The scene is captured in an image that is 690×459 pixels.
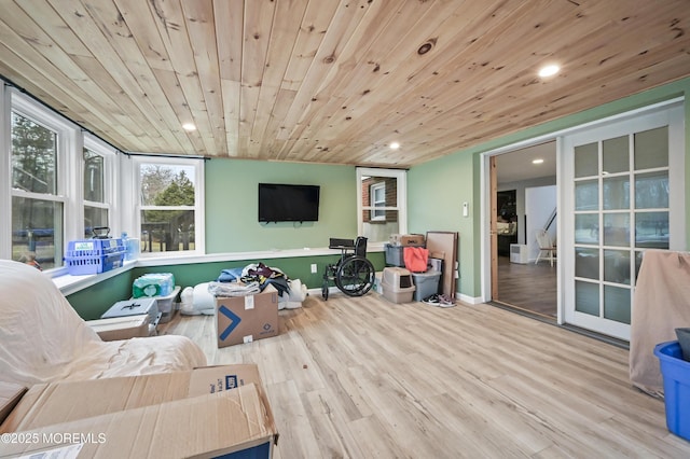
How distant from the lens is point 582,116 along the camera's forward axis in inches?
103

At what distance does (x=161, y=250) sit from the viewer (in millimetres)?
3986

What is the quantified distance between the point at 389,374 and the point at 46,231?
318 cm

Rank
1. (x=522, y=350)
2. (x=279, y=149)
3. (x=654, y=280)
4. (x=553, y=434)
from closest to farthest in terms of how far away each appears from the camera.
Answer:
(x=553, y=434)
(x=654, y=280)
(x=522, y=350)
(x=279, y=149)

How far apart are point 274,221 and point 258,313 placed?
1.88 m

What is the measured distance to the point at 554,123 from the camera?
2844 mm

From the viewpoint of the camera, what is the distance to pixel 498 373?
83.0 inches

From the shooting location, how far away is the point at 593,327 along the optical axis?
9.22 feet

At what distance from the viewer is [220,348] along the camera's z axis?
2629 mm

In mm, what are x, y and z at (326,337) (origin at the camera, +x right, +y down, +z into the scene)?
(-195, 1122, 2820)

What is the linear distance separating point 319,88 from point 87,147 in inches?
112

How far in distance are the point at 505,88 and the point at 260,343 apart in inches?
123

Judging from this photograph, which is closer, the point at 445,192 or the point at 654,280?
the point at 654,280

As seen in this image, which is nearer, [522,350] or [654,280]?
[654,280]

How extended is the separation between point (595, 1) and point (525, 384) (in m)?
2.30

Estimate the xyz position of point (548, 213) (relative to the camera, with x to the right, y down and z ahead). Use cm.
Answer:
(589, -45, 790)

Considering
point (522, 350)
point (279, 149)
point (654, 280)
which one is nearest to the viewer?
point (654, 280)

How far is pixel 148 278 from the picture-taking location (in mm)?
3297

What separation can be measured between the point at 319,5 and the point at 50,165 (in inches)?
111

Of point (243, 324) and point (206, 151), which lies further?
point (206, 151)

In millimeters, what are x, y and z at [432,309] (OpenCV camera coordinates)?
(1179, 1078, 3656)

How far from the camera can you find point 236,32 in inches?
56.5

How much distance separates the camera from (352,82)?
196 centimetres
